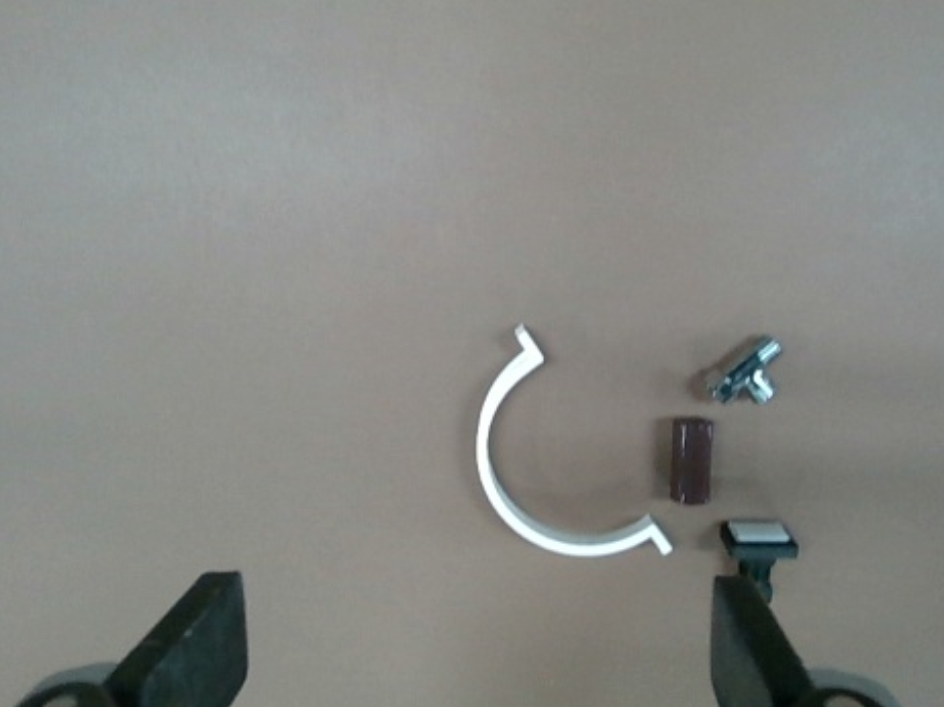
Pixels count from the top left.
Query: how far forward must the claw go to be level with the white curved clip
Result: ~410 mm
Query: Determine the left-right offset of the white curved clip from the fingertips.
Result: right: 51 mm
